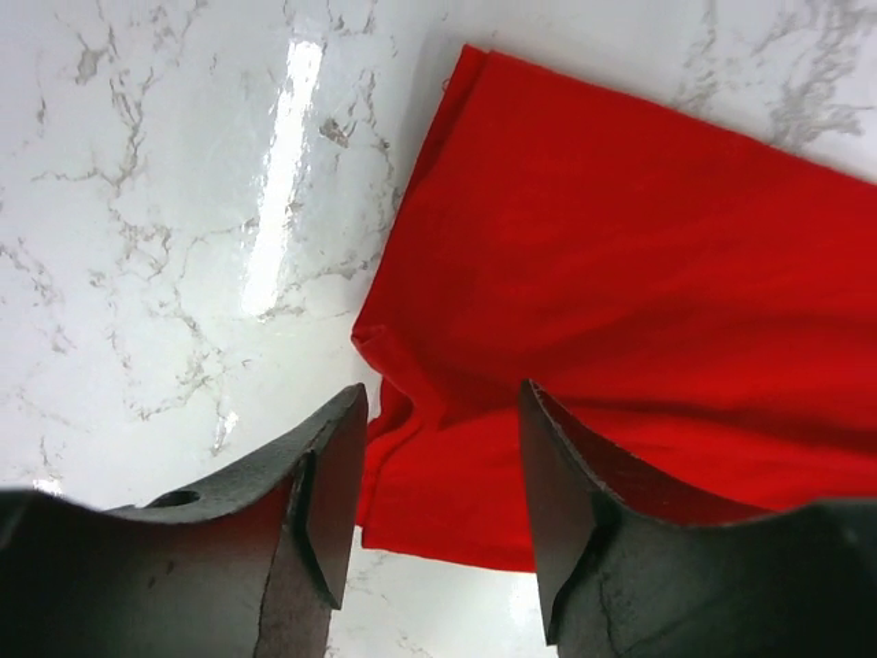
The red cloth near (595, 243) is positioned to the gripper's right.
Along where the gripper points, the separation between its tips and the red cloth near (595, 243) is 64mm.
